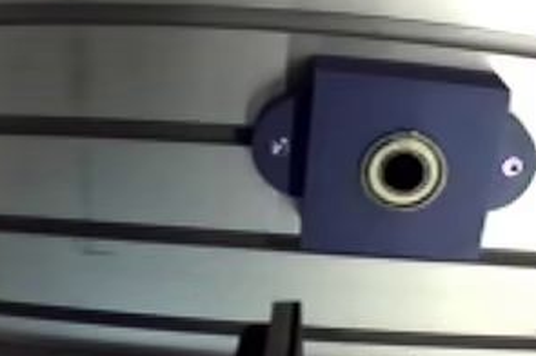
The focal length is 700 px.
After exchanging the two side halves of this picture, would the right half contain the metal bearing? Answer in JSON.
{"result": "no"}

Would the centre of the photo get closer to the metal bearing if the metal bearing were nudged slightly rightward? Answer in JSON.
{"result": "no"}

